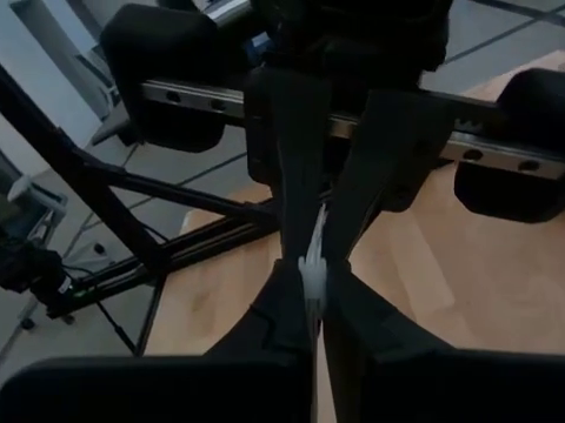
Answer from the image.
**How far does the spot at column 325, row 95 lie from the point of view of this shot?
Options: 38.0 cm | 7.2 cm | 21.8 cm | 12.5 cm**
12.5 cm

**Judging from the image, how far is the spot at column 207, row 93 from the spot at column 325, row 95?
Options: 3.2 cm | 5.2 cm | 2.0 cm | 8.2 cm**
5.2 cm

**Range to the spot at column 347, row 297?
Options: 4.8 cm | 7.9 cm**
7.9 cm

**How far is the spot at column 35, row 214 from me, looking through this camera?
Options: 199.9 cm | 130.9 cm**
199.9 cm

